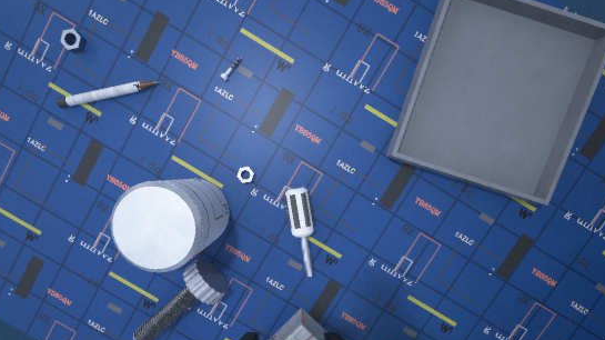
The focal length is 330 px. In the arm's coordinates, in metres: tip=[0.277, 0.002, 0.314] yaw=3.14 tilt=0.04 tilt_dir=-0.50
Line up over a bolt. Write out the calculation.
Bolt: pixel (200, 285)
Where the gripper would land: (297, 237)
Offset right in the image ≈ -0.096 m
Offset up in the image ≈ -0.039 m
Image right, in the arm's axes = (cos(yaw), sin(yaw)) = (cos(3.14), sin(3.14)) = (-1.000, 0.002)
Image up, in the arm's axes = (-sin(yaw), cos(yaw)) = (-0.002, -1.000)
Move = offset right × image right + offset up × image up = -0.096 × (-1.000, 0.002) + (-0.039) × (-0.002, -1.000) = (0.096, 0.039) m
Target = tip + move = (0.277, 0.002) + (0.096, 0.039) = (0.373, 0.041) m
Length of the move = √(0.096² + 0.039²) = 0.104 m
Already lined up (within 0.02 m)? 0.104 ≥ 0.02, so no
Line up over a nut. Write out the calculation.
Nut: pixel (251, 175)
Where the gripper would land: (297, 237)
Offset right in the image ≈ -0.049 m
Offset up in the image ≈ 0.069 m
Image right, in the arm's axes = (cos(yaw), sin(yaw)) = (cos(3.14), sin(3.14)) = (-1.000, 0.002)
Image up, in the arm's axes = (-sin(yaw), cos(yaw)) = (-0.002, -1.000)
Move = offset right × image right + offset up × image up = -0.049 × (-1.000, 0.002) + 0.069 × (-0.002, -1.000) = (0.049, -0.069) m
Target = tip + move = (0.277, 0.002) + (0.049, -0.069) = (0.326, -0.067) m
Length of the move = √(0.049² + (-0.069)²) = 0.085 m
Already lined up (within 0.02 m)? 0.085 ≥ 0.02, so no
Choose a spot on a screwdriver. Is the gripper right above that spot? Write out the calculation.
Screwdriver: pixel (301, 221)
Where the gripper would land: (297, 237)
Offset right in the image ≈ 0.004 m
Offset up in the image ≈ 0.021 m
Image right, in the arm's axes = (cos(yaw), sin(yaw)) = (cos(3.14), sin(3.14)) = (-1.000, 0.002)
Image up, in the arm's axes = (-sin(yaw), cos(yaw)) = (-0.002, -1.000)
Move = offset right × image right + offset up × image up = 0.004 × (-1.000, 0.002) + 0.021 × (-0.002, -1.000) = (-0.004, -0.021) m
Target = tip + move = (0.277, 0.002) + (-0.004, -0.021) = (0.273, -0.019) m
Length of the move = √((-0.004)² + (-0.021)²) = 0.021 m
Lined up (within 0.02 m)? 0.021 ≥ 0.02, so no
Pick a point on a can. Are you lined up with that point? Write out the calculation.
Can: pixel (168, 222)
Where the gripper would land: (297, 237)
Offset right in the image ≈ -0.100 m
Offset up in the image ≈ 0.032 m
Image right, in the arm's axes = (cos(yaw), sin(yaw)) = (cos(3.14), sin(3.14)) = (-1.000, 0.002)
Image up, in the arm's axes = (-sin(yaw), cos(yaw)) = (-0.002, -1.000)
Move = offset right × image right + offset up × image up = -0.100 × (-1.000, 0.002) + 0.032 × (-0.002, -1.000) = (0.100, -0.032) m
Target = tip + move = (0.277, 0.002) + (0.100, -0.032) = (0.377, -0.030) m
Length of the move = √(0.100² + (-0.032)²) = 0.105 m
Lined up (within 0.02 m)? 0.105 ≥ 0.02, so no
